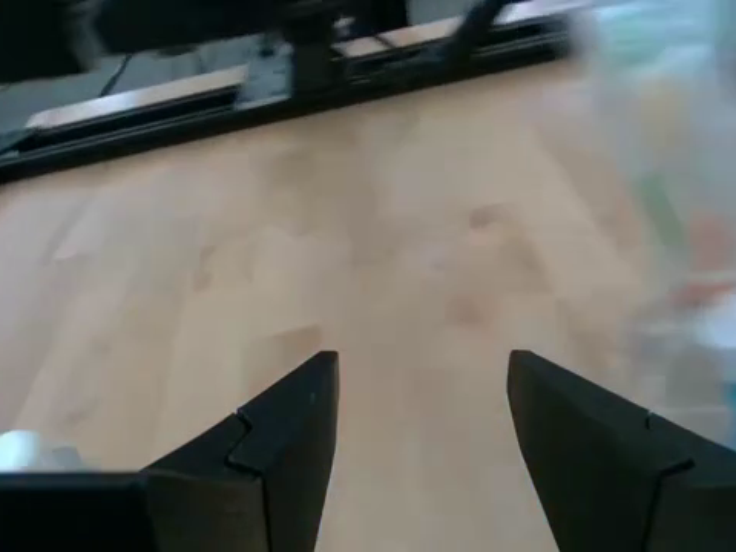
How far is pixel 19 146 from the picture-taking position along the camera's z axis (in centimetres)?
54.7

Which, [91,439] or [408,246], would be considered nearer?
[91,439]

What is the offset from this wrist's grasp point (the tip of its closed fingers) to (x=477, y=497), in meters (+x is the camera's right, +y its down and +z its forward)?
(0.037, 0.078, 0.108)

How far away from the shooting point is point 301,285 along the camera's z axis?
33.6 cm

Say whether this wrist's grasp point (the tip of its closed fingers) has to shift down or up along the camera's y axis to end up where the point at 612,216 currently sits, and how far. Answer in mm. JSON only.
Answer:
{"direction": "up", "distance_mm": 59}

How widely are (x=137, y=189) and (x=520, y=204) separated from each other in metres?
0.35

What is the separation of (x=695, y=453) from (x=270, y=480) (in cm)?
5.3

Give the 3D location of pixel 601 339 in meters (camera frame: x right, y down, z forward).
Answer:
(0.125, 0.034, 0.263)

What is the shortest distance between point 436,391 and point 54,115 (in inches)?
23.98

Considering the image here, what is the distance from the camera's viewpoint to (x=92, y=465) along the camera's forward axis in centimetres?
26.6

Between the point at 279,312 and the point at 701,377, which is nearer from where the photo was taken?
the point at 701,377

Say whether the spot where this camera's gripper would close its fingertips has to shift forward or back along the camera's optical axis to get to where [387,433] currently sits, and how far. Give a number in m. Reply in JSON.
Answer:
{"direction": "forward", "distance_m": 0.139}

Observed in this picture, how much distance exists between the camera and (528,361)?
0.10 metres

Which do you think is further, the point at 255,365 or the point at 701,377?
the point at 255,365

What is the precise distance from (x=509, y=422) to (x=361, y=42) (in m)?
0.47

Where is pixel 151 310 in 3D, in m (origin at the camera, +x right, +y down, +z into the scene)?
(-0.151, 0.024, 0.346)

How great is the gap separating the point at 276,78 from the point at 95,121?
21.2 centimetres

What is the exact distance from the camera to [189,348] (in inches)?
12.33

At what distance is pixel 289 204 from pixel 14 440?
26.6 cm

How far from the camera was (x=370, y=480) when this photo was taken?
0.762ft

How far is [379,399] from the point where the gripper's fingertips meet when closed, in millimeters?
160

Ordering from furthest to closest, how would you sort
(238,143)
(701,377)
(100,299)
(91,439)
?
1. (238,143)
2. (100,299)
3. (91,439)
4. (701,377)

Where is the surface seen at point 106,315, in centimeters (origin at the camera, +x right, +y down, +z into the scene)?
(-18.5, 2.8, 35.1)

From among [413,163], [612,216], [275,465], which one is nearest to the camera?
[275,465]

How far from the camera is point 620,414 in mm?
72

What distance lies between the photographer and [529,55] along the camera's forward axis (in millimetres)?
500

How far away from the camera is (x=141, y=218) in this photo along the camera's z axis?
0.43m
